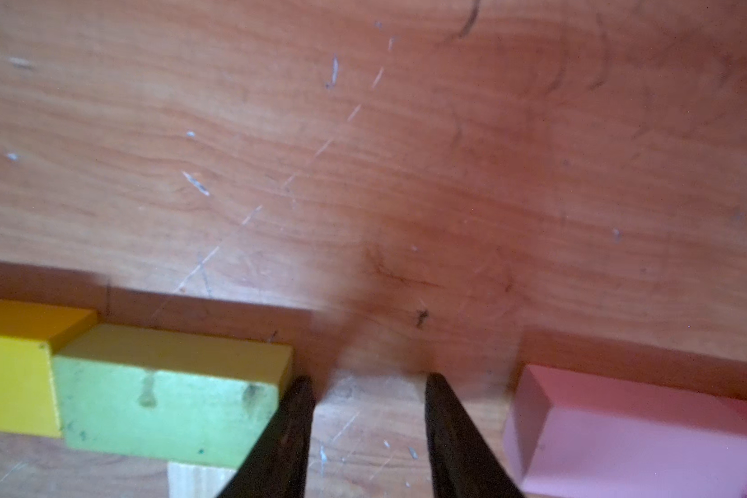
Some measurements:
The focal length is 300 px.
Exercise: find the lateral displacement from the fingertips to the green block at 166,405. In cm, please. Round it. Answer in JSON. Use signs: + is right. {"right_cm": -6}
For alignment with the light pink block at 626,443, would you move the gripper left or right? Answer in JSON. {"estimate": "right"}
